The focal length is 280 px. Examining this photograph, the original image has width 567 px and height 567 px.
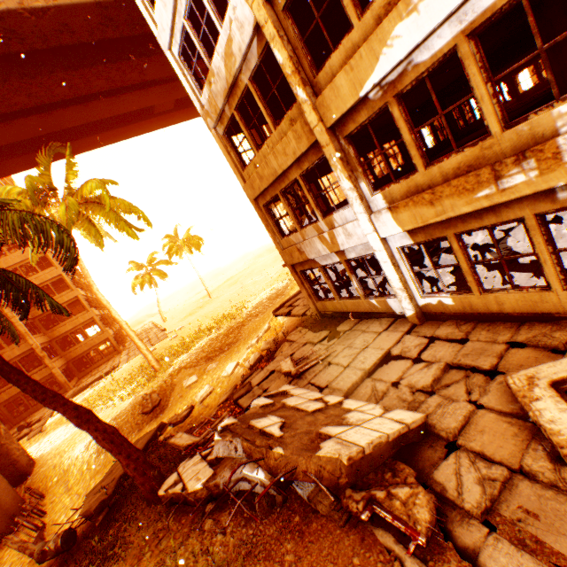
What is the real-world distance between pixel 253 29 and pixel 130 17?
11.4m

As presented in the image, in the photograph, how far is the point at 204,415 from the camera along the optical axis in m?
12.2

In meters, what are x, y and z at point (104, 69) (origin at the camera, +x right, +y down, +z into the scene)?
(-9.85, -11.75, 15.57)

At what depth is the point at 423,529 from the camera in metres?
3.40

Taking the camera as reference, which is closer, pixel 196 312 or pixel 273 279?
pixel 273 279

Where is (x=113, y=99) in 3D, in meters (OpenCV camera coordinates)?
(-10.80, -11.70, 18.05)

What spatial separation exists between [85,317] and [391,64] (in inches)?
1535

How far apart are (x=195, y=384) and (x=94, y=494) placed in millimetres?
6833

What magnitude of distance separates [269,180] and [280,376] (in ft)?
21.9

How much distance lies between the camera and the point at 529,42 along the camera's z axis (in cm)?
1448

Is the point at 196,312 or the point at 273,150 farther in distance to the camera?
the point at 196,312

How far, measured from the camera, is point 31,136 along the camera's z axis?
17.2 metres

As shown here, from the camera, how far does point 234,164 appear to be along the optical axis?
11055 mm

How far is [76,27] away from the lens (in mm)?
12742

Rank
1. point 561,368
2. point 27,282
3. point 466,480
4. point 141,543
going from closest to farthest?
point 466,480 < point 561,368 < point 141,543 < point 27,282

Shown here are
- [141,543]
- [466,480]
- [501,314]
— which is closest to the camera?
[466,480]

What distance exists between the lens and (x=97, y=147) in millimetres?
21812

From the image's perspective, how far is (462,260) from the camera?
20.3 feet

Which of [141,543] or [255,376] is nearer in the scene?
[141,543]

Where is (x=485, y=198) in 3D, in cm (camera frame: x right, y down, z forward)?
(362, -154, 510)

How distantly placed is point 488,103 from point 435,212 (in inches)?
78.1

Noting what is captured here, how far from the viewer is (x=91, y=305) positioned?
37812mm

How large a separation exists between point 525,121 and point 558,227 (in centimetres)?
571
